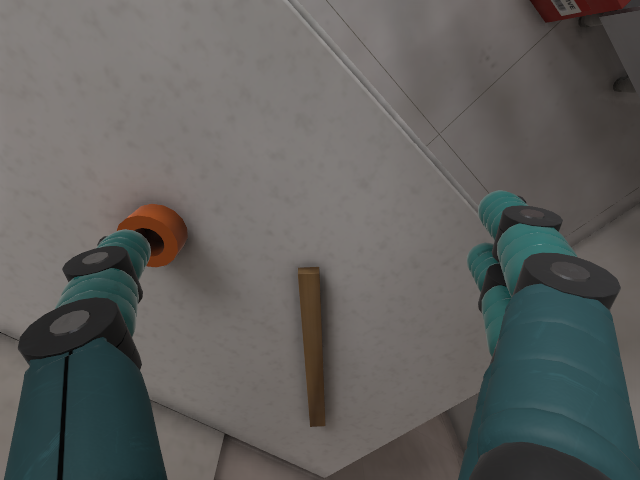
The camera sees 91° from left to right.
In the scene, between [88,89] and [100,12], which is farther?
[88,89]

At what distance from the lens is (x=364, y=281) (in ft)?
1.492

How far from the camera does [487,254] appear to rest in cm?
12.3

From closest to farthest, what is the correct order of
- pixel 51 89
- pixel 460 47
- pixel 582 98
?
1. pixel 51 89
2. pixel 460 47
3. pixel 582 98

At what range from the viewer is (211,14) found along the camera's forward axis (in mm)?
297

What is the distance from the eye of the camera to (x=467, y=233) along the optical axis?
420mm

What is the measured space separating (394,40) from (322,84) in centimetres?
94.5

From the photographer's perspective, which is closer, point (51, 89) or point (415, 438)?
point (51, 89)

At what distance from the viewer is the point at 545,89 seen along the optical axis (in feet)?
3.803

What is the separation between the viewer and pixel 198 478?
54.6 centimetres

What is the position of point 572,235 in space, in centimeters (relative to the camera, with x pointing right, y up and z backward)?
(118.6, 2.1, -146.7)

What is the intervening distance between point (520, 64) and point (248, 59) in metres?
1.210

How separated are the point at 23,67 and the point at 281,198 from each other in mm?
289

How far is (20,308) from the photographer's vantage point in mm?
465

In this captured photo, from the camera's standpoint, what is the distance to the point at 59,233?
0.406m

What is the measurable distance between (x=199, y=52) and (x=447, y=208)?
332 mm

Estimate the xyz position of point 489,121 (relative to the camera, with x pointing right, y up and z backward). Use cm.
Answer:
(65.7, 45.9, -121.0)

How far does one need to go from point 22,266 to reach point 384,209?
49.8 centimetres

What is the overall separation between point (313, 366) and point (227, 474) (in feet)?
0.986

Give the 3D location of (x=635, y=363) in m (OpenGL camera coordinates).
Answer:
(1.090, -0.427, -1.079)

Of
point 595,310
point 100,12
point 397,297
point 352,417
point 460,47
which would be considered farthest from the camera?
point 460,47

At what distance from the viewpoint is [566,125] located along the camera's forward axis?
1.224 meters

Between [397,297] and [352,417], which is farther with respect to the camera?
[352,417]
